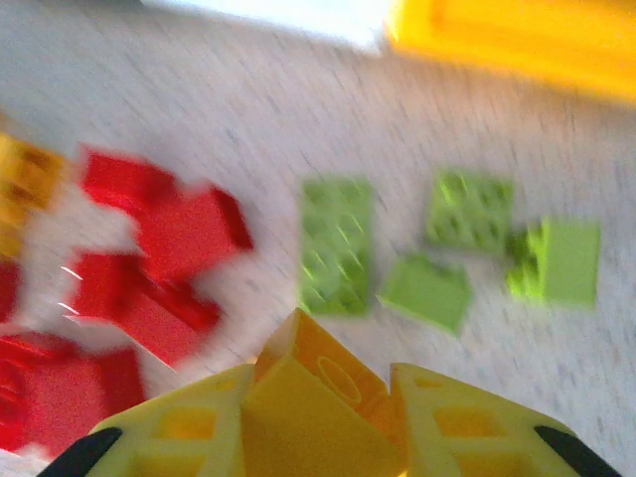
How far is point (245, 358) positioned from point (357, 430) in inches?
4.93

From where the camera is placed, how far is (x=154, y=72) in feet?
0.664

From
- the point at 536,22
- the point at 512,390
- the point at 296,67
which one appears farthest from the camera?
the point at 296,67

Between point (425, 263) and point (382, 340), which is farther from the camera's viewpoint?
point (382, 340)

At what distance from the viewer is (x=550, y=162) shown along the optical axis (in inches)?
6.85

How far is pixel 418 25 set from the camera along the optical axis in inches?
5.83

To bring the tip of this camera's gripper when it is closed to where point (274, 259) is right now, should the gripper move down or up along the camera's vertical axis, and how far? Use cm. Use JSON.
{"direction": "up", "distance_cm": 2.6}

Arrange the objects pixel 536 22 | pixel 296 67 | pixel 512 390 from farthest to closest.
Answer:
pixel 296 67 > pixel 512 390 > pixel 536 22

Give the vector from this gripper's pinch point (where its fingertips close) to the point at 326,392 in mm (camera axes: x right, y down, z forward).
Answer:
(0, -7, -22)

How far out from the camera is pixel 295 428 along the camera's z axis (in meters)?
0.069

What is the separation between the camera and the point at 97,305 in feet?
0.539

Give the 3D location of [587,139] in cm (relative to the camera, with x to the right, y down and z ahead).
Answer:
(12.0, -4.6, 17.3)

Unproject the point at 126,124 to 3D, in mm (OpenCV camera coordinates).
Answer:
(-101, -62, 203)

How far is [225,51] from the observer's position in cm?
19.8

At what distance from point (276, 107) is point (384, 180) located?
0.064m

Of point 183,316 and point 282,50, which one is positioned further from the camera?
point 282,50

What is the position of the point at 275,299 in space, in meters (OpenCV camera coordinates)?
(-0.021, 0.027, 0.186)

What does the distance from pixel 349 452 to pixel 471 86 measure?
170 millimetres

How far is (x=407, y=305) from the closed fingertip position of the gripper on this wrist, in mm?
64

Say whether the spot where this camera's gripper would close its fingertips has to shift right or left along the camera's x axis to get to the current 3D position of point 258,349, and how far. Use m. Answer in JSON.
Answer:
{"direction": "left", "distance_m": 0.030}

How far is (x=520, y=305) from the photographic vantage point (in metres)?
0.172

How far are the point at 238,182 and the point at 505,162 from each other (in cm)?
12.6

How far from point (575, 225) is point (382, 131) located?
90 mm

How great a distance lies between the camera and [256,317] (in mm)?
187

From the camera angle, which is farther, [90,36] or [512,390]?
[90,36]

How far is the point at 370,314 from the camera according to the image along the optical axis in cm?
18.0

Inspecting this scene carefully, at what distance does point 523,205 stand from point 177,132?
0.561 feet
